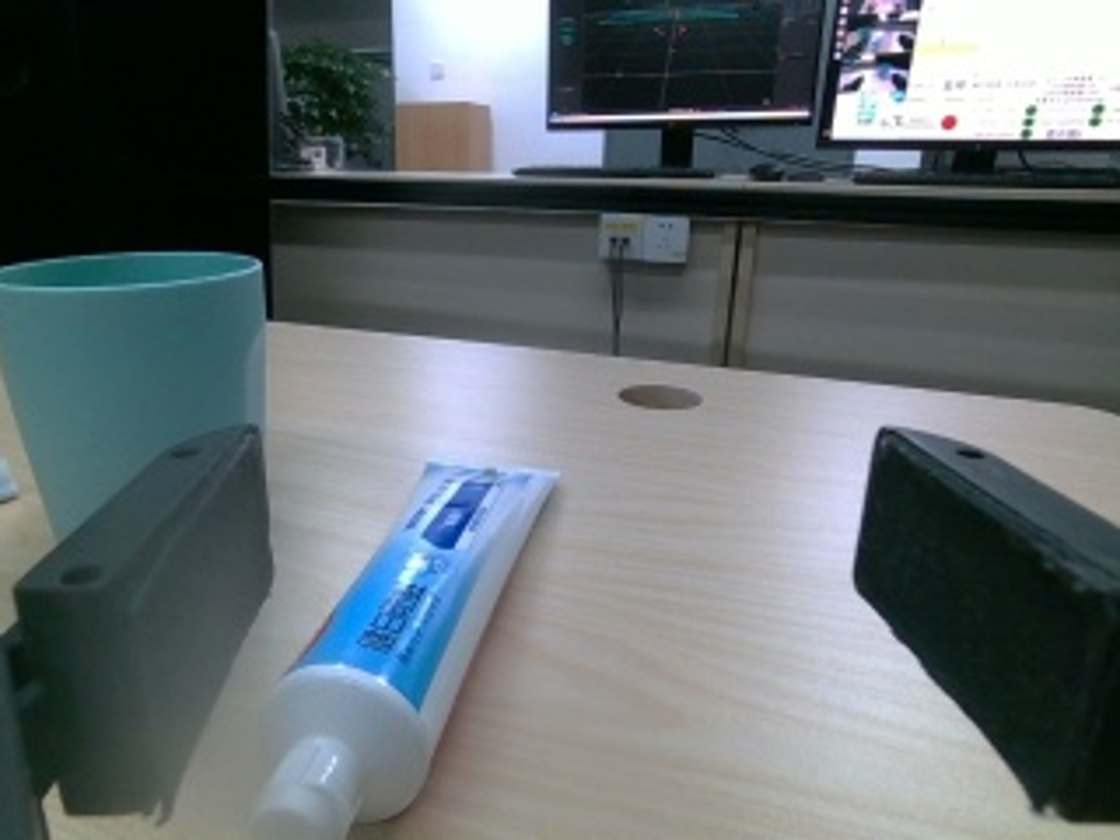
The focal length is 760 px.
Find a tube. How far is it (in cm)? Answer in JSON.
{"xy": [355, 712], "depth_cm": 15.1}
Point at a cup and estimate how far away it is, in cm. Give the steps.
Position in the image: (127, 330)
Edge pixels: (11, 407), (264, 339)
Span in pixels = √((264 − 11)² + (407 − 339)²) = 262 px
Actual span ≈ 7.9 cm
Depth = focal length × actual span ÷ span in pixels = 760 × 7.9 ÷ 262 = 22.9 cm
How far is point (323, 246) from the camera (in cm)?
169.3
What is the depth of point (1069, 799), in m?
0.067
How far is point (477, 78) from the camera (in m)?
2.708
